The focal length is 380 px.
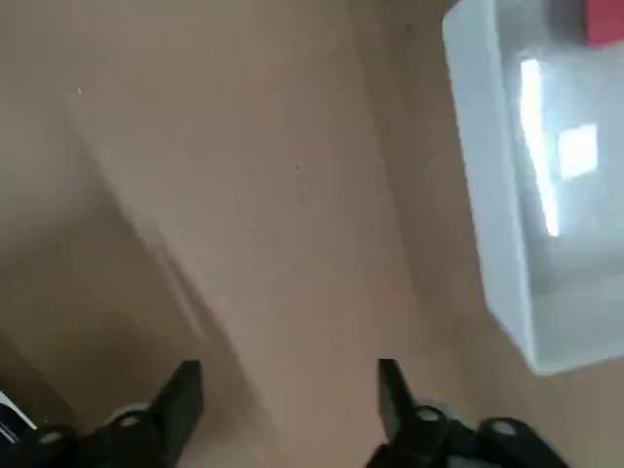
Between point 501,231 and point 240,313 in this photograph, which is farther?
point 240,313

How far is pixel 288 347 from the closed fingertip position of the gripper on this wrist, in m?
0.276

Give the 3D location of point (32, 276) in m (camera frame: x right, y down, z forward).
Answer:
(-0.287, 0.042, 0.382)

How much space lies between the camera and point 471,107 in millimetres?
311

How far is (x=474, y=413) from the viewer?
1.518 ft

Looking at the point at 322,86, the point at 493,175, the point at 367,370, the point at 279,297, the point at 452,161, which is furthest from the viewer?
the point at 367,370

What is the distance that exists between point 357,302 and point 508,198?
0.618 feet

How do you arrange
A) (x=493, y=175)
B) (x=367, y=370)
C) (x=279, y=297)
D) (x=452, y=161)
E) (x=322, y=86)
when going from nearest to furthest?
(x=493, y=175)
(x=322, y=86)
(x=452, y=161)
(x=279, y=297)
(x=367, y=370)

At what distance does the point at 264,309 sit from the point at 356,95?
23.5cm

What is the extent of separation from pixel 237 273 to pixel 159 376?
16.0cm

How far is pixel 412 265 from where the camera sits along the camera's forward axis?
396 mm

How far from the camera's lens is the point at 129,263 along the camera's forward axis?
383 millimetres

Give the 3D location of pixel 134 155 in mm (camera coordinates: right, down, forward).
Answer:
(-167, -75, 349)

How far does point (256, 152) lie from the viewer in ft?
1.159

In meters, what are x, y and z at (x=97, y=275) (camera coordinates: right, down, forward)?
(-0.221, 0.041, 0.385)

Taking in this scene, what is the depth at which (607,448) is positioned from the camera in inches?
19.30

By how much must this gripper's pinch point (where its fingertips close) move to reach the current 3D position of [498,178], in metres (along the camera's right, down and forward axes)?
(0.154, -0.099, 0.138)

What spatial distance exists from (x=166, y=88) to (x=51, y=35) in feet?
0.326

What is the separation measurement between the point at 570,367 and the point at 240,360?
0.320m

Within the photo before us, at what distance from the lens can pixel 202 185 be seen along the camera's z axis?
0.361 meters

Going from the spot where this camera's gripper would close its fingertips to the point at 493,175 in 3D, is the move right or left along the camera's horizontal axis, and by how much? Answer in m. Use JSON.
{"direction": "right", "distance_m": 0.153}

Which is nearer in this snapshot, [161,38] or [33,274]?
[161,38]

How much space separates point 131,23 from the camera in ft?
1.034

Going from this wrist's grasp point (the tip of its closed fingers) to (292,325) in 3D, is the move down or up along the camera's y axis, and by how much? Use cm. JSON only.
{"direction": "down", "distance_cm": 4.3}

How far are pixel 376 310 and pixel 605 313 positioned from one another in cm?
21.6

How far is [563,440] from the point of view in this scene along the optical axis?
483 mm

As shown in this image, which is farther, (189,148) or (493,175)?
(189,148)
